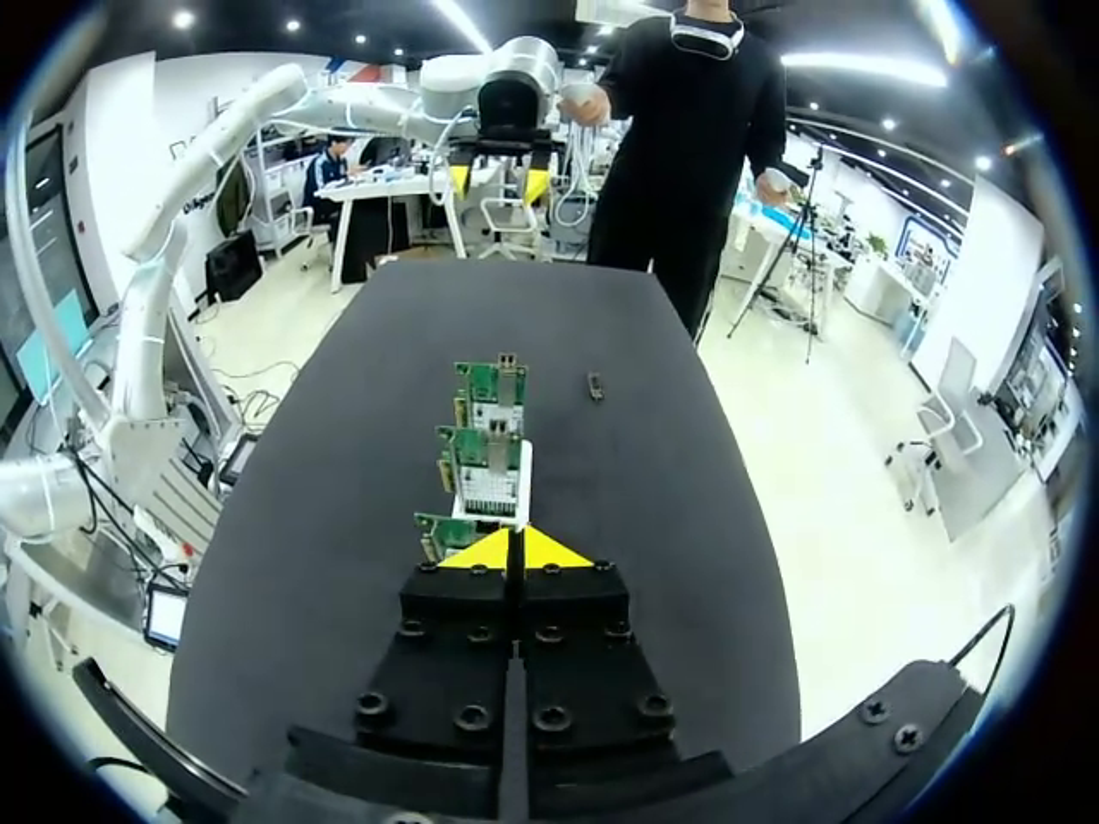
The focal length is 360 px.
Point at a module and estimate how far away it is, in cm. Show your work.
Location: (490, 395)
Endpoints: (457, 394), (524, 394)
Apparent span = 524 - 457 = 67 px
Actual span ≈ 6.3 cm
Depth = focal length × actual span / apparent span = 360 × 6.3 / 67 = 33.9 cm
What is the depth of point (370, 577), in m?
0.307
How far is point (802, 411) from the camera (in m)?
1.652
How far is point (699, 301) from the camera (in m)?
0.991
